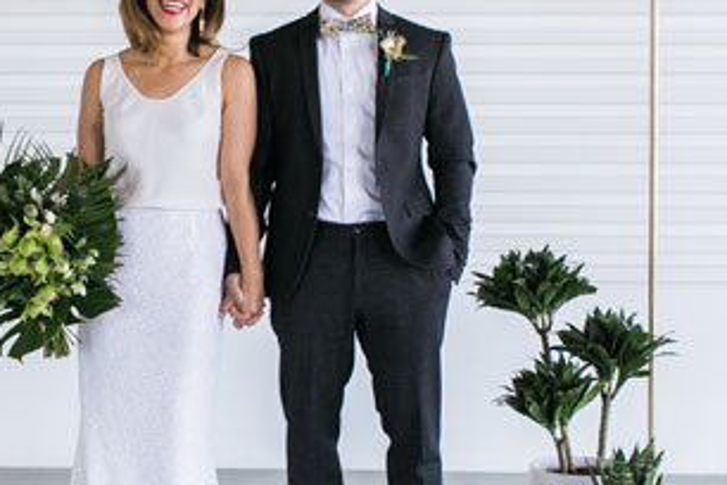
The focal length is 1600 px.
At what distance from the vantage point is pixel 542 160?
5.22 metres

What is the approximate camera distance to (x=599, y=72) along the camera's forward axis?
5.19 meters

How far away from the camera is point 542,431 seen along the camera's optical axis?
5.31 m

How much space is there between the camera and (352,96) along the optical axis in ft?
12.4

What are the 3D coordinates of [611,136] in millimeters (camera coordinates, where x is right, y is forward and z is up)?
(795, 5223, 342)

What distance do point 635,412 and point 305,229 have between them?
2008mm

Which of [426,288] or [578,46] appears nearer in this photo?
[426,288]

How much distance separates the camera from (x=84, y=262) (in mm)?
3562

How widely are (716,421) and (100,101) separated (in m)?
2.56

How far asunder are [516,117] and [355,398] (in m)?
1.05

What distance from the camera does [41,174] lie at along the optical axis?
3603mm

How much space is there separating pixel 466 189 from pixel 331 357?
51cm

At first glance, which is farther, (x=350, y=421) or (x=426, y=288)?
(x=350, y=421)

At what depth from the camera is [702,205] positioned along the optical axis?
5.29 meters

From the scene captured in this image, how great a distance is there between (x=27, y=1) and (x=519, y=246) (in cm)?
177

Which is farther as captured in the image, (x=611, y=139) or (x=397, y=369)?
(x=611, y=139)

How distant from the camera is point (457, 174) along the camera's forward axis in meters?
3.80

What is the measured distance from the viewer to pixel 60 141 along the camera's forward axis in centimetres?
512

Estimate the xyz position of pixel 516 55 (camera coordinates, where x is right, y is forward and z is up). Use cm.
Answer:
(49, 516, 60)

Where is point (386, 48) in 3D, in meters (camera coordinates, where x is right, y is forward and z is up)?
(0.05, 3.72, 0.45)

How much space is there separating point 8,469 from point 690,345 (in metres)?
2.27
